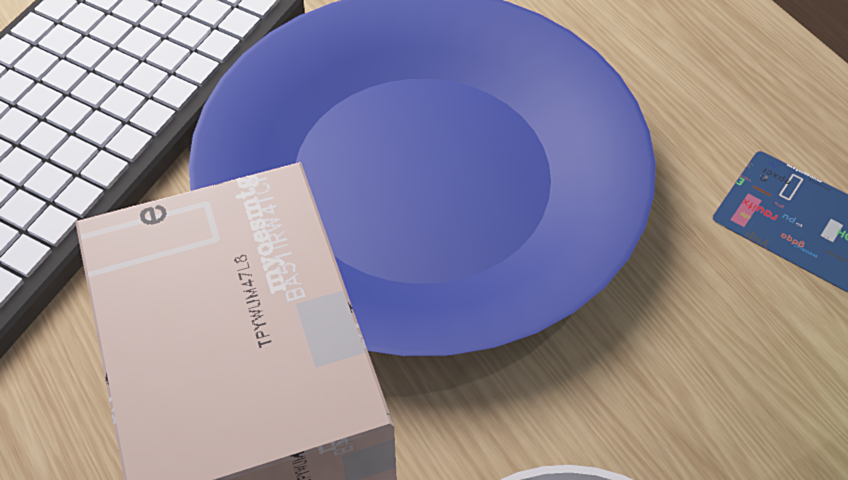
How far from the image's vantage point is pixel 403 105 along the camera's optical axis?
532 mm

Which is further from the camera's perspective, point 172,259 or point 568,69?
point 568,69

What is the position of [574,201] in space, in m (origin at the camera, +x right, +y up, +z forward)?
(0.073, 0.019, 0.493)

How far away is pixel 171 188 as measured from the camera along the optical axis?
50.7cm

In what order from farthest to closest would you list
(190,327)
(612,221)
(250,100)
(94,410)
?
(250,100)
(612,221)
(94,410)
(190,327)

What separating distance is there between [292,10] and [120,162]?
13.4 cm

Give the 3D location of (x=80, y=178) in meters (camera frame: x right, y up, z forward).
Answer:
(-0.167, 0.030, 0.492)

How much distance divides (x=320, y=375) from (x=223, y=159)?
0.264 m

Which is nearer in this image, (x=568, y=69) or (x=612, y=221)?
(x=612, y=221)

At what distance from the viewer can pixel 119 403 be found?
246 mm

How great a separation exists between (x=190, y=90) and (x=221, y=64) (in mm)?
25

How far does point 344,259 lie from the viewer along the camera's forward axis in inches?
18.85

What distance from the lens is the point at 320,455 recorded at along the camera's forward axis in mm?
243

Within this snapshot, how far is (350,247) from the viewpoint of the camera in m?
0.483

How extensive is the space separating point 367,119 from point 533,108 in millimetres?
87

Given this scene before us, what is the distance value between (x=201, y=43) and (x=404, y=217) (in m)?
0.153

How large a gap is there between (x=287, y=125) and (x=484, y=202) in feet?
0.360

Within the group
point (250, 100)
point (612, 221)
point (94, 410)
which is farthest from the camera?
point (250, 100)

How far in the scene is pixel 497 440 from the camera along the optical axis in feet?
1.420

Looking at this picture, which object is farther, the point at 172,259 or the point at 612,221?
the point at 612,221

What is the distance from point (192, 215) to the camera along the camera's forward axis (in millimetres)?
278

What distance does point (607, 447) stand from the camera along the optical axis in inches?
16.98

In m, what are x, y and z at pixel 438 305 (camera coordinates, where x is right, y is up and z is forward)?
(0.007, -0.030, 0.459)
